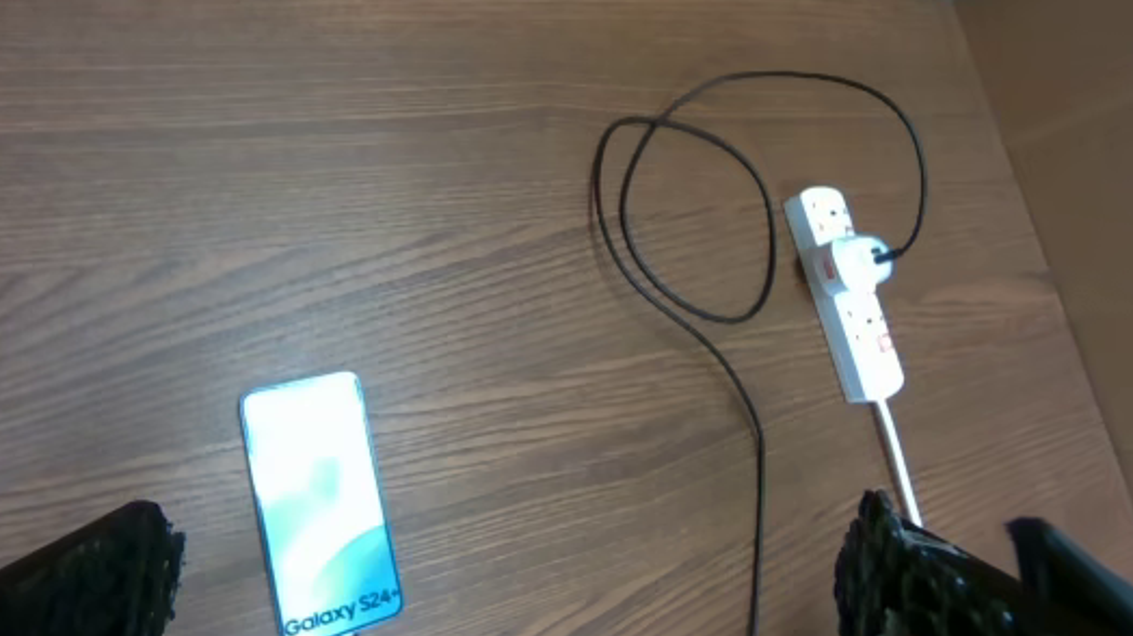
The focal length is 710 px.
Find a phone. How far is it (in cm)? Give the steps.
Location: (312, 468)
Edges: (294, 381), (344, 631)
Size in pixels = √((344 - 294)² + (631 - 381)²) = 255 px
True size ≈ 15.7 cm
Depth = focal length · true size / size in pixels = 710 · 15.7 / 255 = 43.7 cm
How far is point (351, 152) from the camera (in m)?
0.516
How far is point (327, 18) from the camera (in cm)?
53.4
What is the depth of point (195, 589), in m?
0.408
